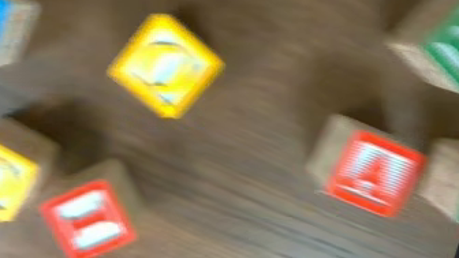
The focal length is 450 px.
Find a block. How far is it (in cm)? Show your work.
Location: (167, 66)
Edge pixels: (132, 39), (201, 93)
Size in pixels = √((201 - 132)² + (93 - 39)²) = 88 px
Real size ≈ 3.4 cm
Distance from the camera = focal length · real size / size in pixels = 450 · 3.4 / 88 = 17.4 cm
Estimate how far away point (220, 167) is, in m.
0.213
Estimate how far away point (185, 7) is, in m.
0.197
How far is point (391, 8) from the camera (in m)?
0.196
